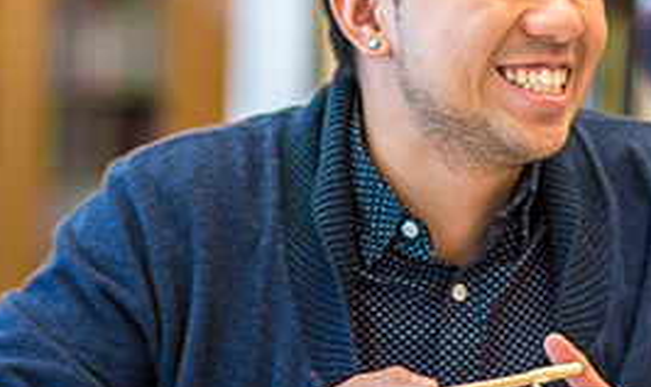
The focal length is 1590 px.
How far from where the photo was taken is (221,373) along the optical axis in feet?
4.65

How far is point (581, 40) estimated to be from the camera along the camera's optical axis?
4.81 ft

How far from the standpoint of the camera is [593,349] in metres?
1.44

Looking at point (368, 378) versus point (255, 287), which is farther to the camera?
point (255, 287)

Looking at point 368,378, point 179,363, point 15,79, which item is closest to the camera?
point 368,378

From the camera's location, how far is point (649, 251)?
1.49 meters

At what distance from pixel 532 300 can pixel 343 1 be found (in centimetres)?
35

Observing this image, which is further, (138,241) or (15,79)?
(15,79)

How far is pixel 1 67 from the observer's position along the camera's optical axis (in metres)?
4.93

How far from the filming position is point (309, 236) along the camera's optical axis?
1429 mm

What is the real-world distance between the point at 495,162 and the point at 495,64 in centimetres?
9

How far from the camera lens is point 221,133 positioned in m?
1.51

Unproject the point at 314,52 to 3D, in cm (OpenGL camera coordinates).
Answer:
(-2, 27, -302)

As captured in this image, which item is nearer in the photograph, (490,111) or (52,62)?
(490,111)

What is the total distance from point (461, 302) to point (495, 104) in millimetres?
186

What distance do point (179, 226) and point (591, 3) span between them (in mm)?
436

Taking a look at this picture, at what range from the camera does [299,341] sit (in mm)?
1386

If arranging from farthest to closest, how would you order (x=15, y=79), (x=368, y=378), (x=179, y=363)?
(x=15, y=79)
(x=179, y=363)
(x=368, y=378)

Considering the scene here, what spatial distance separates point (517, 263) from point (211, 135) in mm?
310

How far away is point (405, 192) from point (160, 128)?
3897mm

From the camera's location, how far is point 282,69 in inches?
349

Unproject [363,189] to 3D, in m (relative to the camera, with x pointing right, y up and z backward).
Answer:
(0.03, 0.00, -1.46)

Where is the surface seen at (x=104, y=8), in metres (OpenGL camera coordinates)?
(-0.73, 0.61, -5.24)
